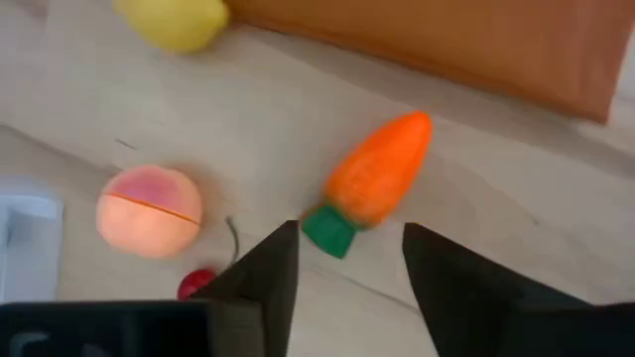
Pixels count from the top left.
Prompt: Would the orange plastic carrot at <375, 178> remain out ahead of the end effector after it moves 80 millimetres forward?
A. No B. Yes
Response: A

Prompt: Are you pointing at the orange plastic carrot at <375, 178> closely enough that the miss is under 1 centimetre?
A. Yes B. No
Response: B

